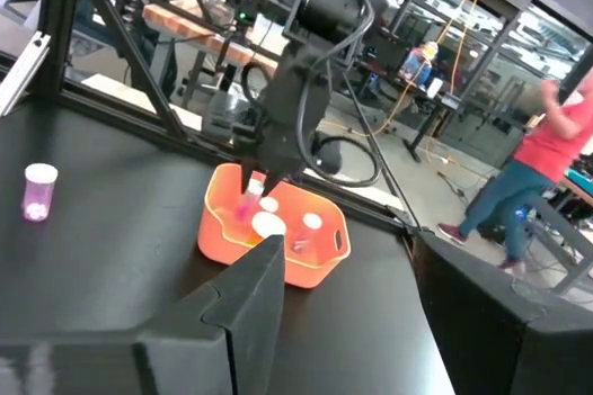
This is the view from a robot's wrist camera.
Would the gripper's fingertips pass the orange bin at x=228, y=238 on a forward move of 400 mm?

yes

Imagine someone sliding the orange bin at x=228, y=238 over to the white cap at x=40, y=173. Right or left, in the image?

left

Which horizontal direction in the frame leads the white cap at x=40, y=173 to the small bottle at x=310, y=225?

right

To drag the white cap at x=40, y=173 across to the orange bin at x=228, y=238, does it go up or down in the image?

down

